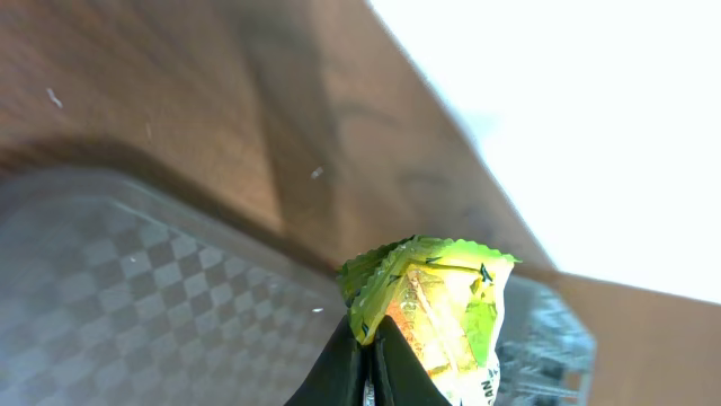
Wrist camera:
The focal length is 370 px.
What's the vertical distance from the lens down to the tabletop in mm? 211 mm
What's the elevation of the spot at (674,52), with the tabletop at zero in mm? 197 mm
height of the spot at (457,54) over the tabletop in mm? 49 mm
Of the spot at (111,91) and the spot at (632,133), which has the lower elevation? The spot at (111,91)
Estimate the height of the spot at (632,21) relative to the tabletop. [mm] 175 mm
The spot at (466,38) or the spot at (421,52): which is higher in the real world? The spot at (466,38)
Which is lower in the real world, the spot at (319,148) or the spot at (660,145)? The spot at (319,148)
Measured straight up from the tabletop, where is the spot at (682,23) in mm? 200 mm
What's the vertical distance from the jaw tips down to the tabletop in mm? 152 mm
